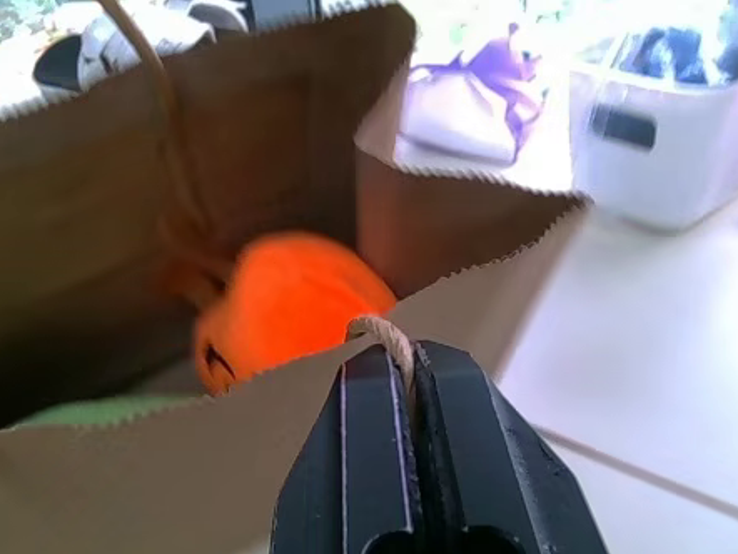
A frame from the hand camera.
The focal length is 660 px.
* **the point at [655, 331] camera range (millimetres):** 319
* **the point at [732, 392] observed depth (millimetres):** 284
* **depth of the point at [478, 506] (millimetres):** 62
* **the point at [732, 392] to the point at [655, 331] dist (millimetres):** 46
